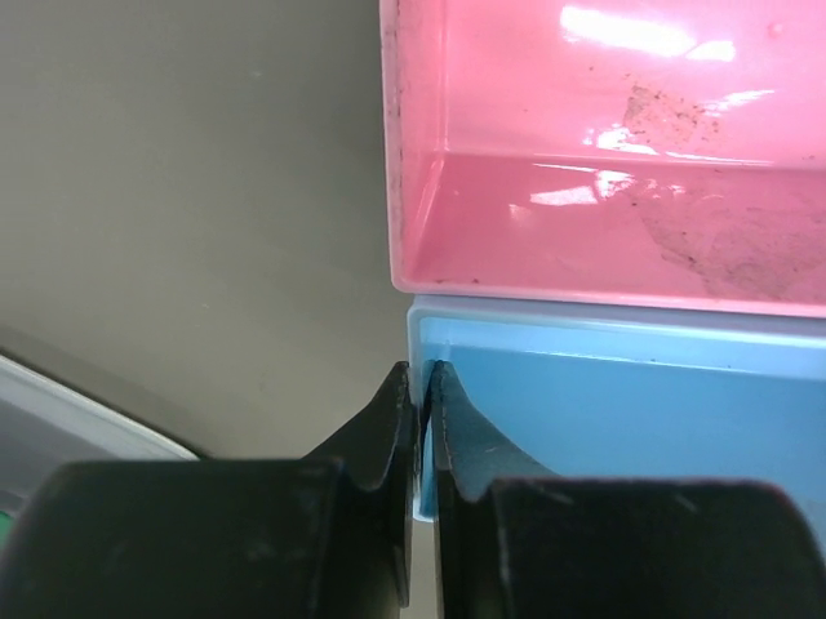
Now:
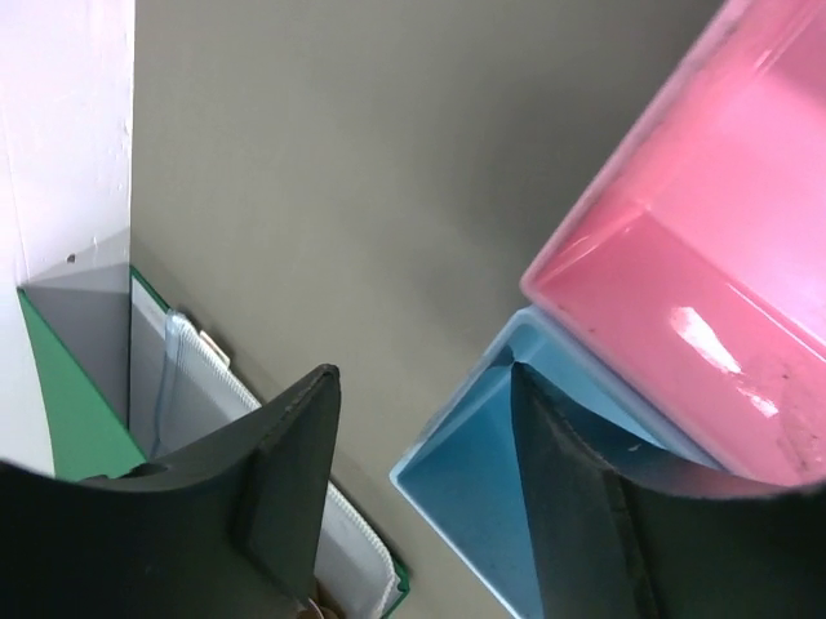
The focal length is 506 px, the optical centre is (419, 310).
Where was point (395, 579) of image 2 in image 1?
hidden
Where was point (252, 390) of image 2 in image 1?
[18, 360]
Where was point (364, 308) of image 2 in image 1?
[82, 228]
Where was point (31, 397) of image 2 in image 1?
out of view
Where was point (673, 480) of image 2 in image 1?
on the gripper
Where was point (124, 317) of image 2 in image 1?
out of view
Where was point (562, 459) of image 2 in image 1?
on the gripper
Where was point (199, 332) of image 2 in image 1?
out of view
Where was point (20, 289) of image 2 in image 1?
out of view
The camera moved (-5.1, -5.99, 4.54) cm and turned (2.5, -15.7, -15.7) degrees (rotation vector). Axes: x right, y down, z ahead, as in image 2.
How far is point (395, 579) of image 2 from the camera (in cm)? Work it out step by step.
Match in image 1: hidden, so can't triangulate
Depth by eye: about 26.8 cm
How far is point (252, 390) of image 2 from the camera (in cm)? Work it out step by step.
Match in image 1: (18, 360)
Lens distortion: small
Without the rotation = (18, 360) rotated by (-2.5, 15.7, 15.7) degrees = (204, 296)
Parallax in y = 296 - 390 = -94 px
Pixels from centre = 296 - 310 = -14 px
Depth = (focal length * move down - pixels from centre * move ahead) / parallax = (506 * (-5.99) - (-14) * 4.54) / (-94) = (-3030.94 - (-63.56)) / (-94) = -2967.38 / (-94) = 31.6 cm
